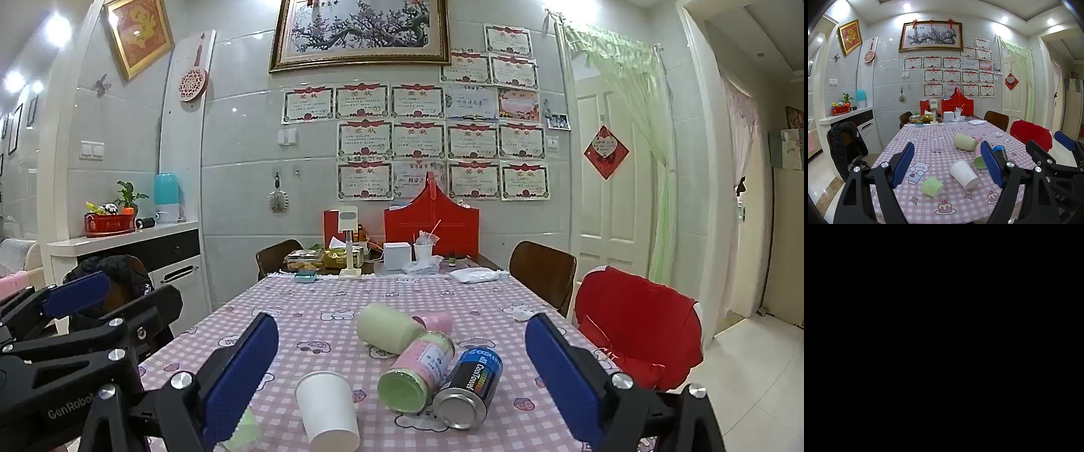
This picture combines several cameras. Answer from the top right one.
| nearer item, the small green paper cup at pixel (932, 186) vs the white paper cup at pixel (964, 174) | small green paper cup |
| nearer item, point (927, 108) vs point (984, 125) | point (984, 125) |
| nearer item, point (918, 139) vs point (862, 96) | point (918, 139) |
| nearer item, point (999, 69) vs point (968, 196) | point (968, 196) |
